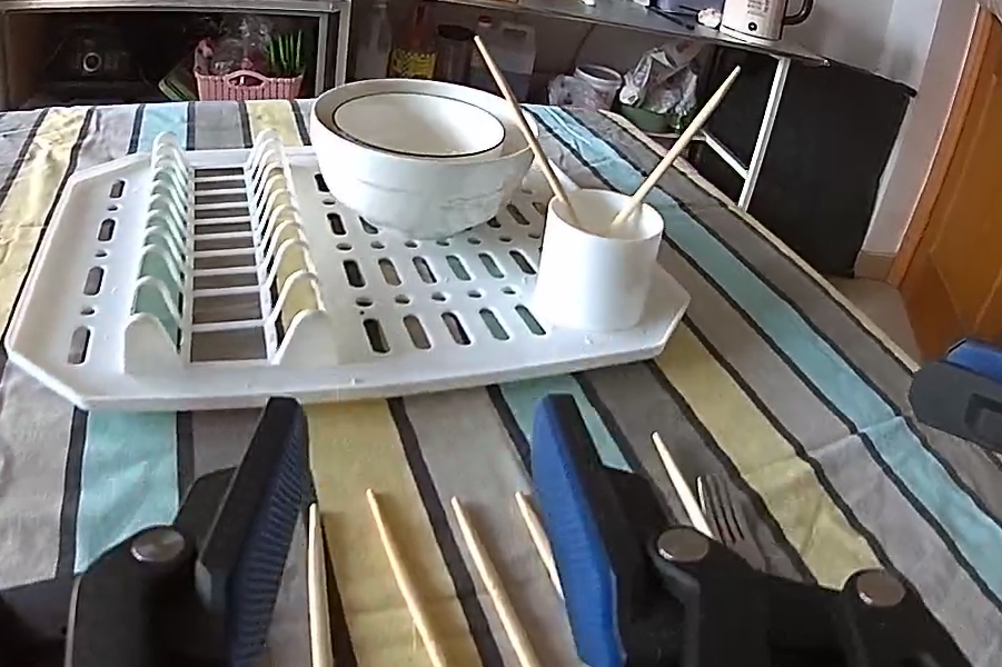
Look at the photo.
> Sliding the white dish rack at column 188, row 278 straight sideways out of the frame, which way is the shorter trip, left or right?
left
> With columns numbered from the right edge, is the column shift that would bring the white dish rack at column 188, row 278 to the centre positive or negative?
negative
